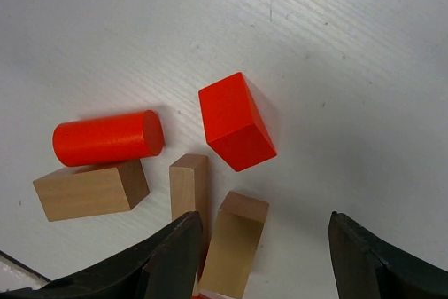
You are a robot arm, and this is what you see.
Prompt: If the robot picked up the red-orange block at (234, 126), which way would it have to carry it in the image to reach the tan rectangular block at (74, 192), down or up?
Response: down

Prompt: On the screen, to get to the red-orange cylinder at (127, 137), which vertical direction does the tan rectangular block at (74, 192) need to take?
Response: up

Prompt: if the fingers only open to 0.9 centimetres, is the red-orange cylinder narrow enough for them?
Response: No.

Prompt: To place the red-orange cylinder at the red-orange block at (234, 126), which direction across the image would it travel, left or right?
Response: right

Prompt: The red-orange block at (234, 126) is where the tan rectangular block at (74, 192) has to end up. Which way does it move, left or right?
Response: right

Prompt: If the fingers spread to 1 centimetre, is the tan rectangular block at (74, 192) narrow enough for them?
Response: No.

